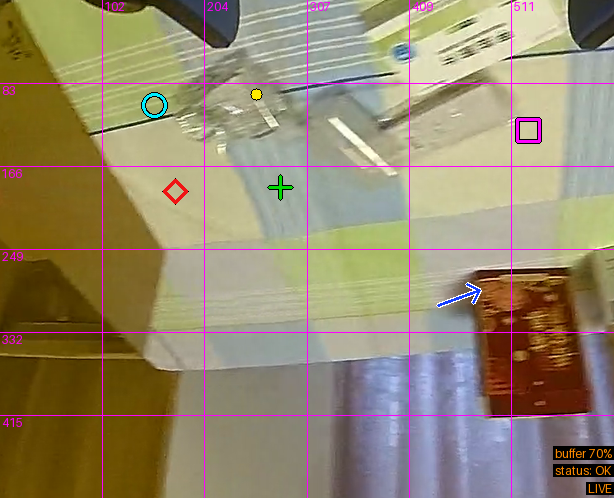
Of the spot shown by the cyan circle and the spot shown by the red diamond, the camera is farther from the spot shown by the red diamond.
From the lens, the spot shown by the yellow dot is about 43.9 cm away.
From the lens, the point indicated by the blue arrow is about 62.4 cm away.
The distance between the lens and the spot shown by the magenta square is 47.4 cm.
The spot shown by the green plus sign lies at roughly 56.0 cm from the camera.
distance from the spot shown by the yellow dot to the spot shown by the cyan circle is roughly 10.5 cm
